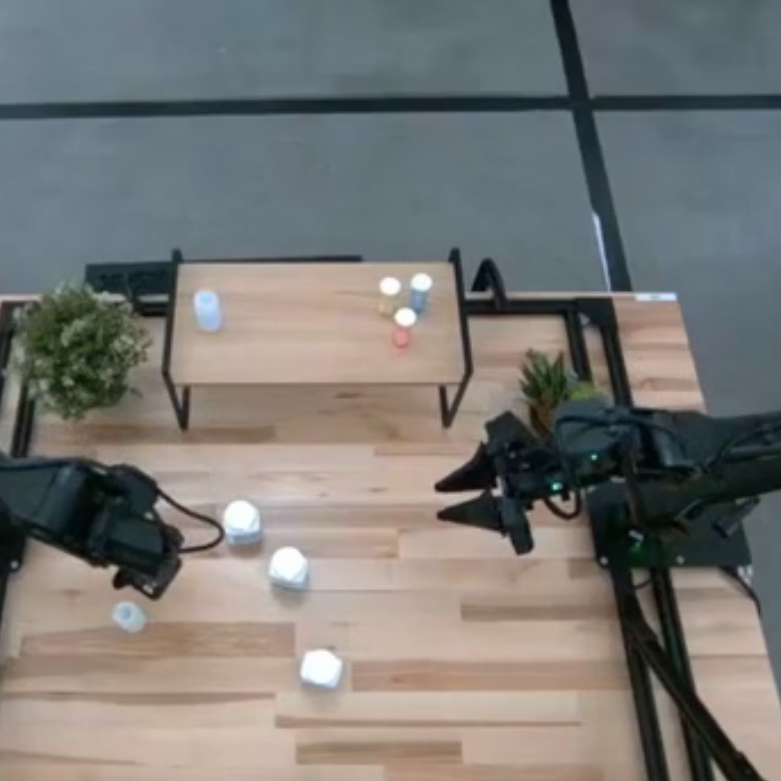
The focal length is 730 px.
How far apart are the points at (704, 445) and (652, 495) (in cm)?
17.4
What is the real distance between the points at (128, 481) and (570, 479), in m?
0.493
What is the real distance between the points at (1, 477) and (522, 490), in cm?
53.9
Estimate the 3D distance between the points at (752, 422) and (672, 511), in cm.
17.3
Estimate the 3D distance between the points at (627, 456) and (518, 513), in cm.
12.5
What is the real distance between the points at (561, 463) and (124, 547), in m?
0.469
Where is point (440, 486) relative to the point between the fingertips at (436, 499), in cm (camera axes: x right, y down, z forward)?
0.9, -1.4, 1.9
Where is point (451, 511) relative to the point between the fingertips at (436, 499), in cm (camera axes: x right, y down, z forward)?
1.1, 0.8, -3.8
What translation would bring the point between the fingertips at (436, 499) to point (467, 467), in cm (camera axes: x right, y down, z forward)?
3.9, -3.7, 0.4
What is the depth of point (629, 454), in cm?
74.1
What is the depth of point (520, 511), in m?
0.751
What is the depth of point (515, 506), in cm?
75.5
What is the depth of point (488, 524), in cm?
81.3
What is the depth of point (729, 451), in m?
0.738
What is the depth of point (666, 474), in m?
0.741
